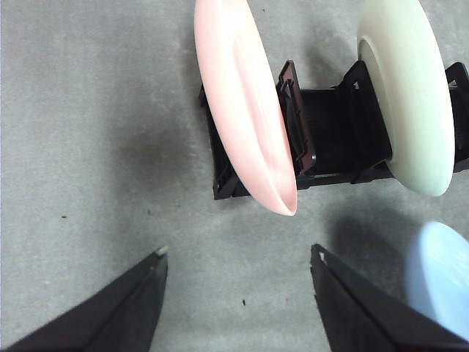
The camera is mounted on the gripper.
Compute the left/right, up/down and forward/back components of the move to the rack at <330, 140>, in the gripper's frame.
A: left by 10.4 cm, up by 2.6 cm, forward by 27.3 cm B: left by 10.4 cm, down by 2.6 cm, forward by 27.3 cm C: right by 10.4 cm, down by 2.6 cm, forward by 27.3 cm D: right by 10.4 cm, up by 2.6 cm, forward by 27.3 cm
C
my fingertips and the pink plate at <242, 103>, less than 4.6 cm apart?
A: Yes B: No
B
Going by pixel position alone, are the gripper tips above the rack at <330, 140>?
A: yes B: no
B
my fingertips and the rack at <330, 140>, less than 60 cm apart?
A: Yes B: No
A
